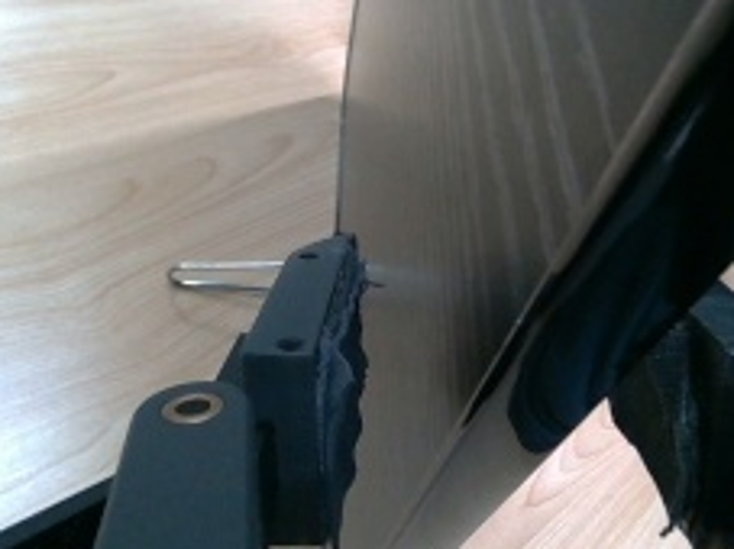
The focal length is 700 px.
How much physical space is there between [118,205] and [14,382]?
91 millimetres

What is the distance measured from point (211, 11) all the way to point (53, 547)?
38.7 cm

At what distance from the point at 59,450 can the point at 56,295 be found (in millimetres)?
62

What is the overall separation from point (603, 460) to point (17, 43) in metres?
0.353

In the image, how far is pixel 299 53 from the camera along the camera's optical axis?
0.424 metres

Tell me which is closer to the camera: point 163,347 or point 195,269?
point 163,347

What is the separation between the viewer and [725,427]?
0.248 feet

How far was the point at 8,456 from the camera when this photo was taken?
245 millimetres

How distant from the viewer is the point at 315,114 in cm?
40.2

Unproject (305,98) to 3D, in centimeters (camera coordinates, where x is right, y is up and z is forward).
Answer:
(-3.4, 10.0, 40.5)

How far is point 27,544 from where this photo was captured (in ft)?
0.223

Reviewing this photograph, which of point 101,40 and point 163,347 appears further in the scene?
point 101,40

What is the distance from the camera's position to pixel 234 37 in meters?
0.406

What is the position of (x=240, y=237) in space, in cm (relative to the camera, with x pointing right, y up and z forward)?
(-5.8, 1.7, 33.5)

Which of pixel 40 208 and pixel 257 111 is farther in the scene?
pixel 257 111

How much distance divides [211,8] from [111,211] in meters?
0.160

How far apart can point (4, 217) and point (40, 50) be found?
9.9 centimetres

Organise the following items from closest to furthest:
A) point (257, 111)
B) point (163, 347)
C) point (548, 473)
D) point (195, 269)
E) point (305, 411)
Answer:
point (305, 411) → point (163, 347) → point (195, 269) → point (548, 473) → point (257, 111)

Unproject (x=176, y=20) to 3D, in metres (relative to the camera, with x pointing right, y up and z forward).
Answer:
(-0.103, 0.139, 0.392)

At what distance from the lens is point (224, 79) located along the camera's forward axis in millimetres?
385

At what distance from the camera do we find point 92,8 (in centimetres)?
37.0

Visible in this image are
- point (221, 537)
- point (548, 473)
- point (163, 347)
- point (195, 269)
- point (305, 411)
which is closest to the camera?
point (221, 537)

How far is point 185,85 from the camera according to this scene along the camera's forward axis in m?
0.370
